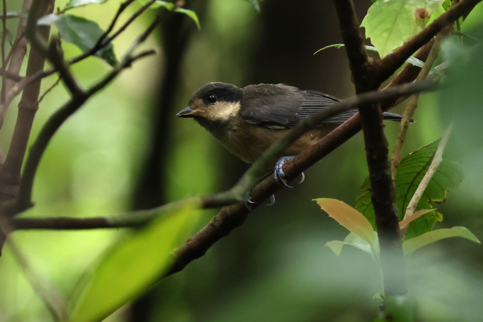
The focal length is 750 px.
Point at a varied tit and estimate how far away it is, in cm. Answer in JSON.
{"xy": [261, 117], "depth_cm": 41.8}
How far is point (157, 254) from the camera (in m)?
0.171
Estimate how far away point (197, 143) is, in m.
0.554
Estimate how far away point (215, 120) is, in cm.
42.5
